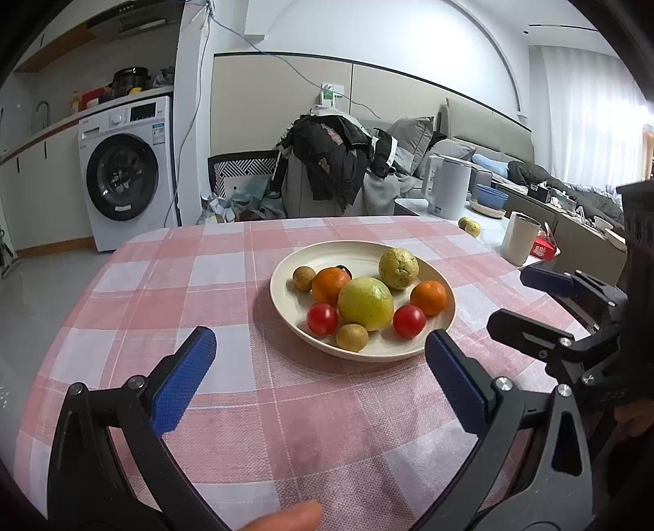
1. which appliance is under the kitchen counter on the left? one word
Washer
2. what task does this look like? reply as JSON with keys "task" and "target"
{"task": "picking up or sorting", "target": "fruit on a plate"}
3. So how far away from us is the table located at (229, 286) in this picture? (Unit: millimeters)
The table located at (229, 286) is at a depth of 341 mm.
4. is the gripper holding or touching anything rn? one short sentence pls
No, the jaws are open and empty.
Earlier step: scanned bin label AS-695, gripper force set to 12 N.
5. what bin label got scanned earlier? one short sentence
The scanned bin label was AS-695.
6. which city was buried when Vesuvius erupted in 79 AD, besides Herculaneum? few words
Pompeii, in Roman Italy
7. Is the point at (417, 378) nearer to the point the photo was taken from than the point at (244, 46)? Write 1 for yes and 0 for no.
1
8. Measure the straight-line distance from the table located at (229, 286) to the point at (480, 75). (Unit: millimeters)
Taking depth into account, the table located at (229, 286) and the point at (480, 75) are 3791 mm apart.
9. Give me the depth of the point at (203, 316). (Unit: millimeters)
The depth of the point at (203, 316) is 281 mm.
